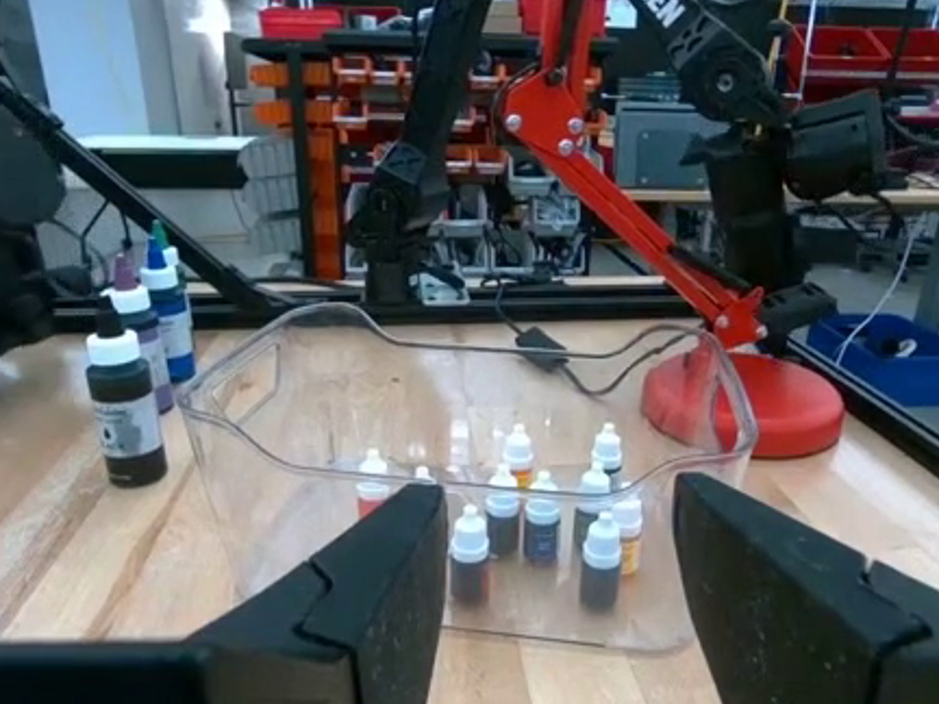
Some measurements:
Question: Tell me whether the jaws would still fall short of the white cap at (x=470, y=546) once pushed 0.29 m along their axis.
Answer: no

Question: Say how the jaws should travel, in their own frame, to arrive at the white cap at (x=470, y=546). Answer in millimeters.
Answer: It's 21 mm left, 117 mm down and 161 mm forward in the gripper's frame.

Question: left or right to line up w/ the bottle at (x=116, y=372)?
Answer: Looks like left.

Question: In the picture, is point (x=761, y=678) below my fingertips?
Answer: Yes.

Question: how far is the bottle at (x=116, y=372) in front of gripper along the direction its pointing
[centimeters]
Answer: The bottle at (x=116, y=372): 29.6 cm.

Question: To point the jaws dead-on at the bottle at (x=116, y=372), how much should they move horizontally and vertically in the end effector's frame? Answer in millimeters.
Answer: In the end effector's frame, pointing the fingers straight at the bottle at (x=116, y=372) calls for a shift of 238 mm left and 87 mm down.

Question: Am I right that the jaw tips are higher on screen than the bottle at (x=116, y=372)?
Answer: No.

